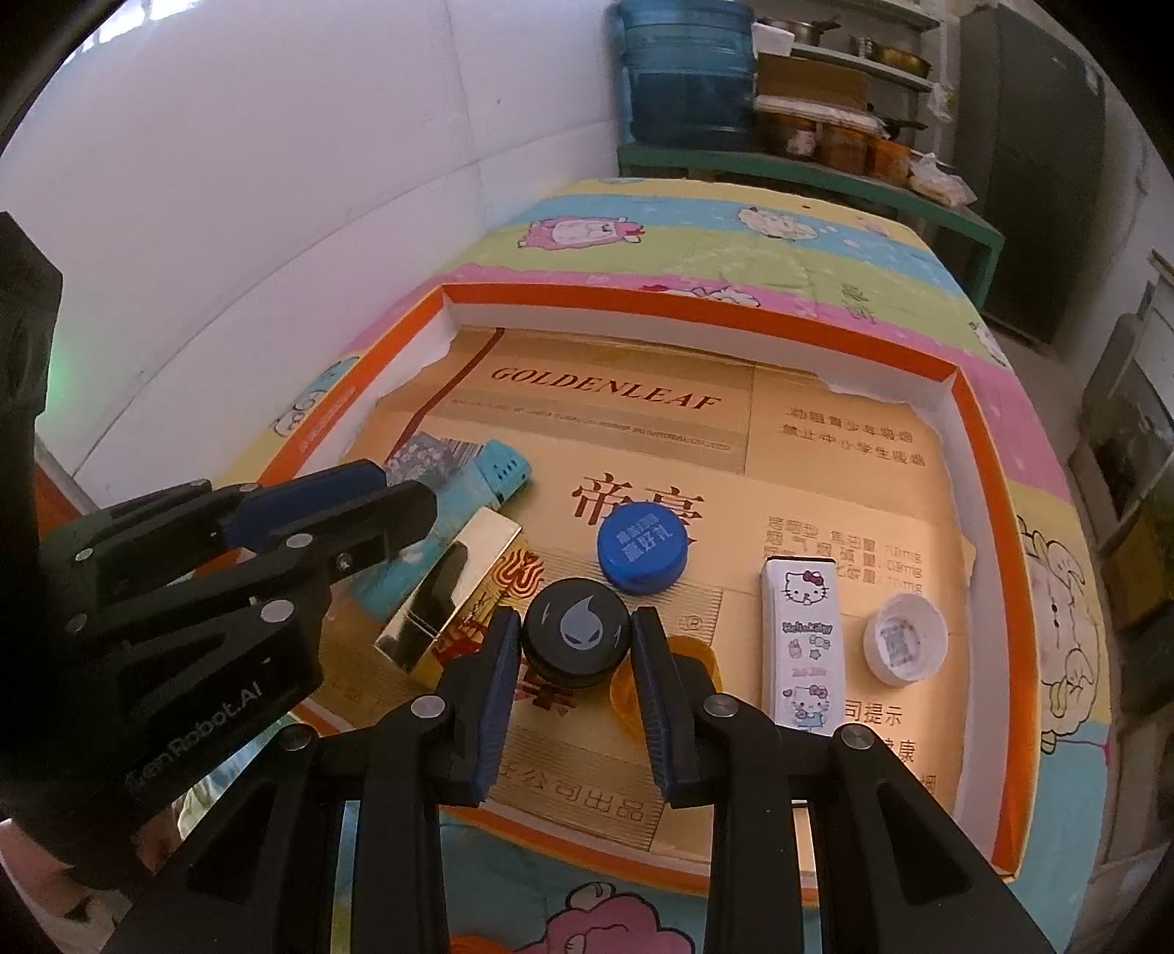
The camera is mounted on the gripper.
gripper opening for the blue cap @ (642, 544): 3 centimetres.
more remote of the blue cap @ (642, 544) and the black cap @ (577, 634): The blue cap.
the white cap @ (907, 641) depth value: 11 centimetres.
